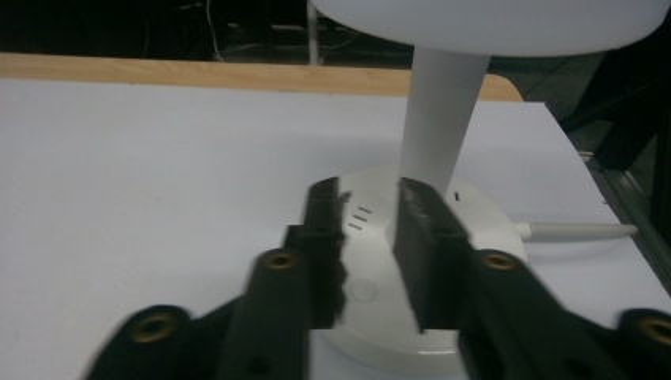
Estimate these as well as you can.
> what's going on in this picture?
a dark two-fingered gripper is in front of a white lamp with a round base, standing on a white surface with a wooden edge behind it.
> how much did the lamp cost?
can't tell from the photo
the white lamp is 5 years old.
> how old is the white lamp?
5 years old
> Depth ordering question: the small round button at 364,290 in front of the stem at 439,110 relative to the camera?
no
